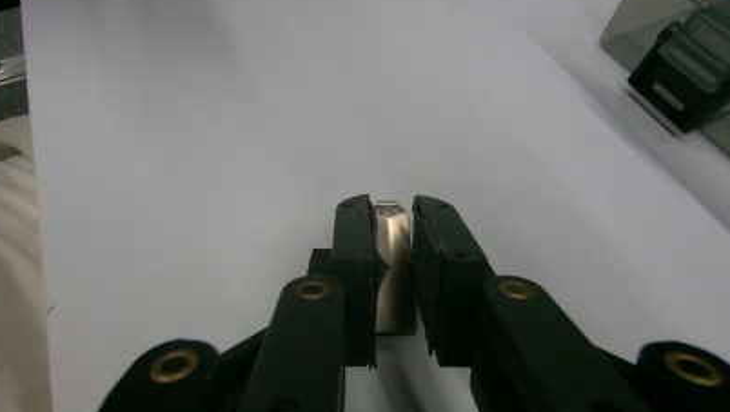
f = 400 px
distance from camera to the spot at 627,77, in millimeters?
~149 mm.
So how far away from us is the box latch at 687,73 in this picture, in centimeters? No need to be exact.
~12 cm.
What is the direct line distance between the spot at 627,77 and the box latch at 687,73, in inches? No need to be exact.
~1 in.
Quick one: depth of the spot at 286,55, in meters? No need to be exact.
~0.16 m.
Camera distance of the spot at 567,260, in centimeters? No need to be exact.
~11 cm.
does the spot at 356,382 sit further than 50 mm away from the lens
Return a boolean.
True
